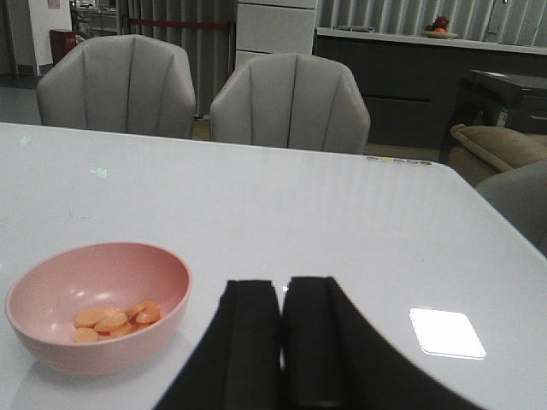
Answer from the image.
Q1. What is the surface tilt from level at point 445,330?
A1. 0 degrees.

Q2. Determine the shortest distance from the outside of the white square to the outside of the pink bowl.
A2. 21.0 centimetres.

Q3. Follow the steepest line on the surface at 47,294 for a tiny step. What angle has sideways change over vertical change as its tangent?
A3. 25 degrees.

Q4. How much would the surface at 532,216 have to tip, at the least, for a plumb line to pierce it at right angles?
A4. 70 degrees.

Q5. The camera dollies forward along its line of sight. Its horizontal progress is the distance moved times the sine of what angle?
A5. 65 degrees.

